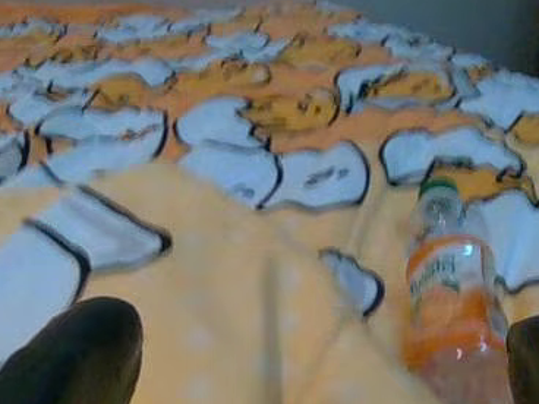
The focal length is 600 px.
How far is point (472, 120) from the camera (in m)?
0.620
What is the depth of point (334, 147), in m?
0.553
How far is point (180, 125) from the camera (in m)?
0.620
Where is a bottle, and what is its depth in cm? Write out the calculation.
Location: (456, 324)
Opposite edges: (410, 301), (496, 295)
Size in pixels = √((496 − 410)² + (301 − 295)²) = 86 px
True size ≈ 4.7 cm
Depth = focal length × true size ÷ size in pixels = 600 × 4.7 ÷ 86 = 32.8 cm
